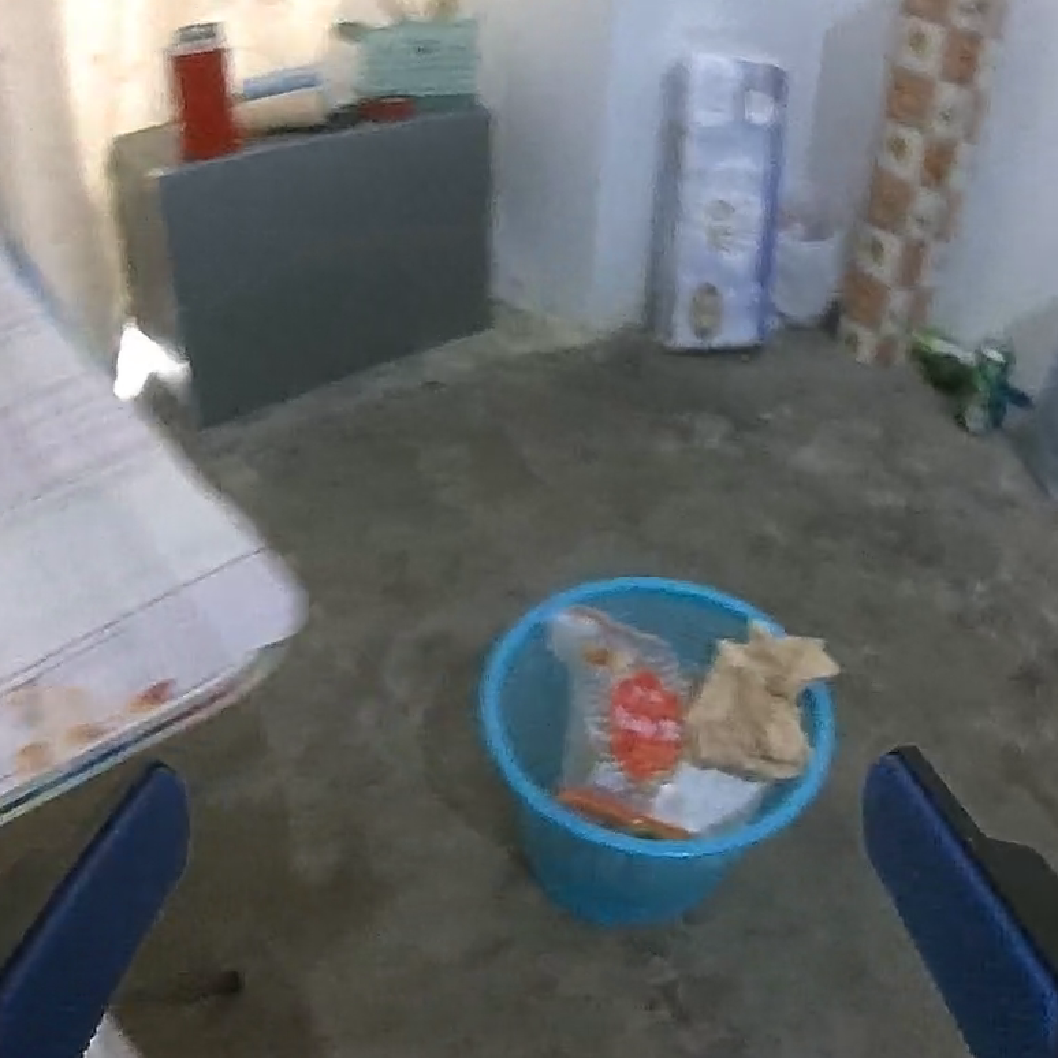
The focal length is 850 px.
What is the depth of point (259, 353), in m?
1.150
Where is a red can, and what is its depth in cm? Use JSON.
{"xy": [198, 52], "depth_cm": 89.1}
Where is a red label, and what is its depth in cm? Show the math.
Pixel: (645, 707)
Edge pixels: (645, 670), (645, 783)
Apparent span = 783 - 670 = 113 px
Actual span ≈ 7.4 cm
Depth = focal length × actual span / apparent span = 850 × 7.4 / 113 = 55.7 cm
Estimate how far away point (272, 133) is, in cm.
104.7
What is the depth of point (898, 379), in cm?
136.4
